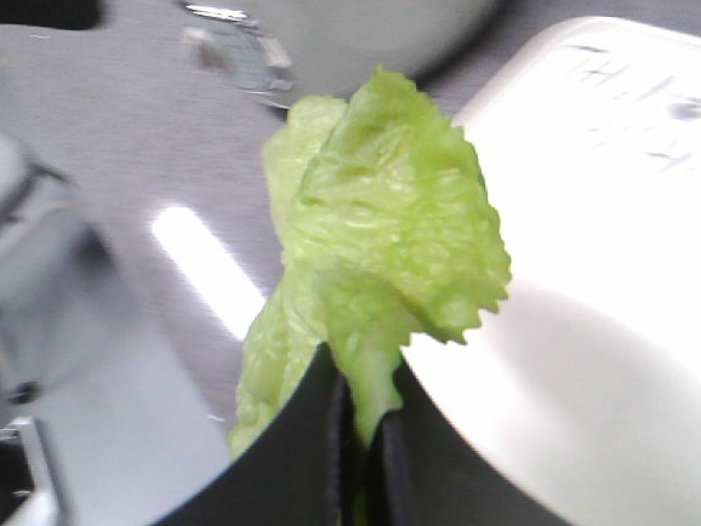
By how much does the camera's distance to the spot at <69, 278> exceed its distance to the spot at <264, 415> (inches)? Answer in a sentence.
Behind the spot at <264, 415>, at a greater camera distance, sits the spot at <69, 278>, by 62.7 inches.

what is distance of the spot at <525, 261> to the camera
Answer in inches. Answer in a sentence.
Relative to the camera, the spot at <525, 261> sits at a depth of 13.0 inches.

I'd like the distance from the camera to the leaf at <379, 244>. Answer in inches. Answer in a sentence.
From the viewpoint of this photo, the leaf at <379, 244> is 4.9 inches away.

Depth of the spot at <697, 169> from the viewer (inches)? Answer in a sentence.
The image puts the spot at <697, 169> at a depth of 12.4 inches.

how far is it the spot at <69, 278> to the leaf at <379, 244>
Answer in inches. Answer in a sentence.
The spot at <69, 278> and the leaf at <379, 244> sit about 70.8 inches from each other.

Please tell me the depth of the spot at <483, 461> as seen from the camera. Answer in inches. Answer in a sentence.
Along the camera's viewing axis, the spot at <483, 461> is 3.1 inches out.

